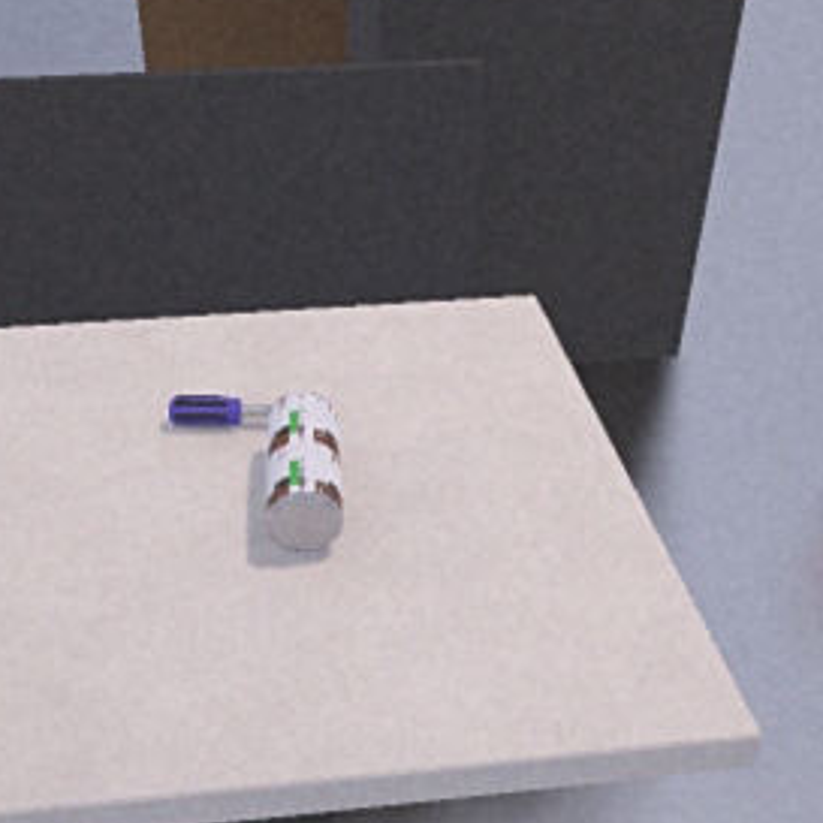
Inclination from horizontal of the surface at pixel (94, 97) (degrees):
90
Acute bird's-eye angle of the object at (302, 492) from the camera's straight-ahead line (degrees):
6
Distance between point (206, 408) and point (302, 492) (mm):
178
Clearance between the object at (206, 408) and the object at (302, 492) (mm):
26
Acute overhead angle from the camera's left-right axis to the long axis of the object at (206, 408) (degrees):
1
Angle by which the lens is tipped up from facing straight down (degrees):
57
